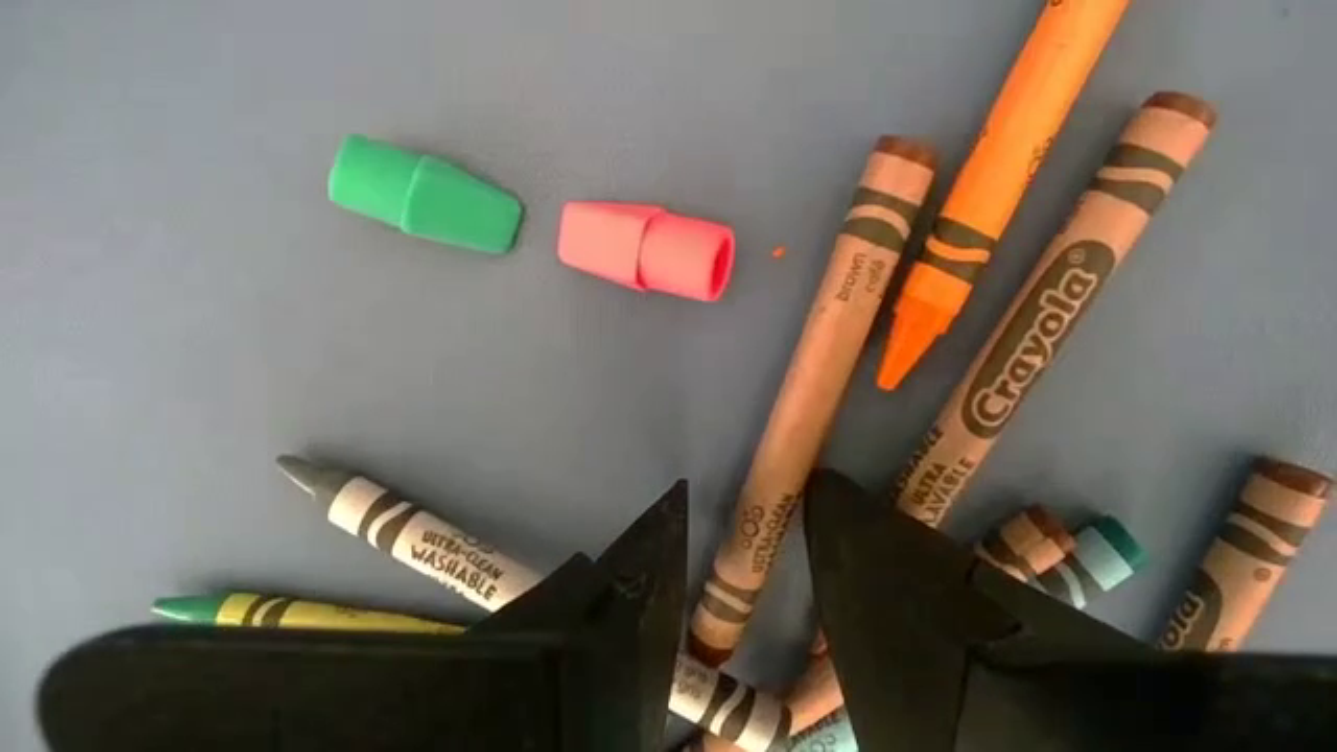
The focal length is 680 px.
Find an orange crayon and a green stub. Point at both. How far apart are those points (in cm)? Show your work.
Orange crayon: at (1003, 170), depth ≈ 8.4 cm
Green stub: at (423, 197), depth ≈ 9.1 cm
Gap in the image plane ≈ 7.5 cm
Depth gap = 9.1 − 8.4 = 0.7 cm
Straight-line distance = √(gap in the image plane² + depth gap²) = √(7.5² + 0.7²) = 7.5 cm
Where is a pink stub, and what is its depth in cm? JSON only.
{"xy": [648, 247], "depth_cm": 9.1}
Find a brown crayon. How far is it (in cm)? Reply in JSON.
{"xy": [805, 397], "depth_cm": 9.5}
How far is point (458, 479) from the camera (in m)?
0.112
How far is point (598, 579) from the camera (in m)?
0.068
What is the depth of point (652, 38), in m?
0.091
